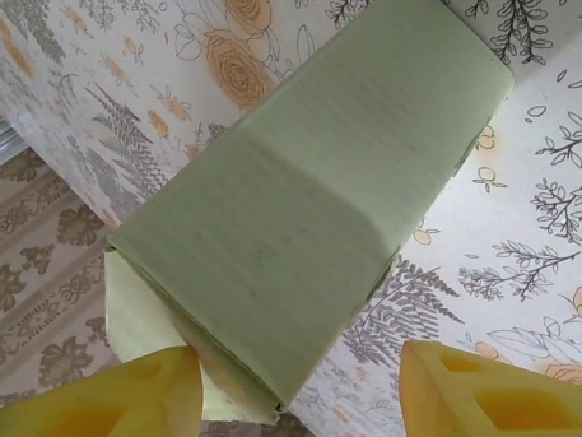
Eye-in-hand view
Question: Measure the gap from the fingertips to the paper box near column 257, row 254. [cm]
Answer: 2.5 cm

